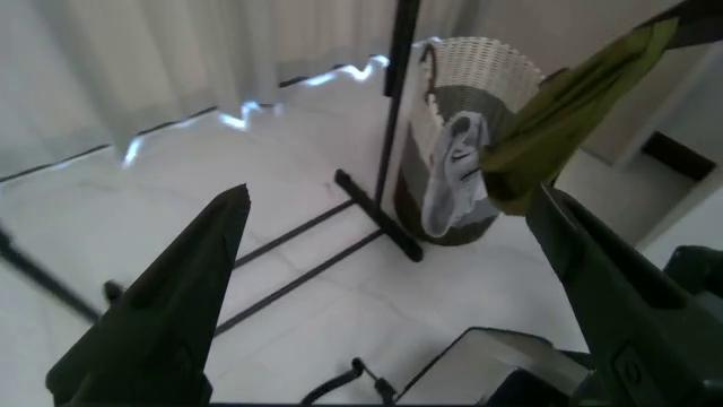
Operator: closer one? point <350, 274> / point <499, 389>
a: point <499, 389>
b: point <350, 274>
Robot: a
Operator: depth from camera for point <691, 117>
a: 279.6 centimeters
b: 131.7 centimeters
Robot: b
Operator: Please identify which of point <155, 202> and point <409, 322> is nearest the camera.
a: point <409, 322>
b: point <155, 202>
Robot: a
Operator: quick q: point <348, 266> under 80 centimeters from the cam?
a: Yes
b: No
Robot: b
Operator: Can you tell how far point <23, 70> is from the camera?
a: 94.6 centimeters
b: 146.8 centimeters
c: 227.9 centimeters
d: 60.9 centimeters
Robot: a
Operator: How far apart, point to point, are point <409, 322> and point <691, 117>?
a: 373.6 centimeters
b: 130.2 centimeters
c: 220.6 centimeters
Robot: b
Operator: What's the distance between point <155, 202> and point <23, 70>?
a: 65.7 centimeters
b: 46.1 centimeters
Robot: b
